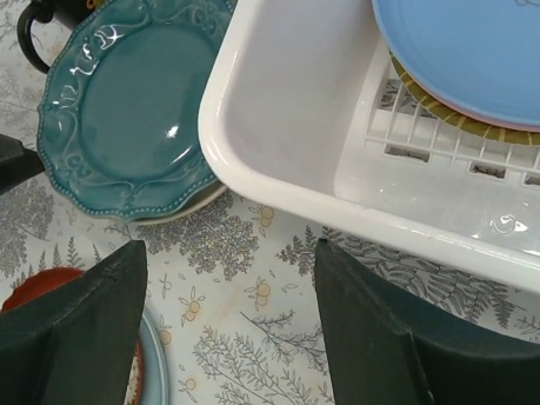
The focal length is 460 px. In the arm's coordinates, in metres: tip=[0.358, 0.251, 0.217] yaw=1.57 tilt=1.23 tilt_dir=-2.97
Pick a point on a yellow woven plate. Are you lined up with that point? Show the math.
Yellow woven plate: pixel (465, 123)
Where the gripper would land if lowered vertically: (356, 301)
Gap right in the picture ≈ 0.082 m
Gap up in the picture ≈ 0.093 m
Picture right, in the arm's axes = (cos(yaw), sin(yaw)) = (cos(1.57), sin(1.57)) = (0.001, 1.000)
Picture up, in the arm's axes = (-sin(yaw), cos(yaw)) = (-1.000, 0.001)
Move = gap right × picture right + gap up × picture up = 0.082 × (0.001, 1.000) + 0.093 × (-1.000, 0.001) = (-0.093, 0.082) m
New position = tip + move = (0.358, 0.251) + (-0.093, 0.082) = (0.265, 0.333) m
Length of the move = √((-0.093)² + 0.082²) = 0.124 m
Lined up (within 0.02 m)? 0.124 ≥ 0.02, so no
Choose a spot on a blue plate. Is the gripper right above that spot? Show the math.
Blue plate: pixel (120, 151)
Where the gripper would land if lowered vertically: (356, 301)
Gap right in the picture ≈ -0.167 m
Gap up in the picture ≈ 0.119 m
Picture right, in the arm's axes = (cos(yaw), sin(yaw)) = (cos(1.57), sin(1.57)) = (0.001, 1.000)
Picture up, in the arm's axes = (-sin(yaw), cos(yaw)) = (-1.000, 0.001)
Move = gap right × picture right + gap up × picture up = -0.167 × (0.001, 1.000) + 0.119 × (-1.000, 0.001) = (-0.119, -0.167) m
New position = tip + move = (0.358, 0.251) + (-0.119, -0.167) = (0.239, 0.084) m
Length of the move = √((-0.119)² + (-0.167)²) = 0.205 m
Lined up (within 0.02 m)? 0.205 ≥ 0.02, so no
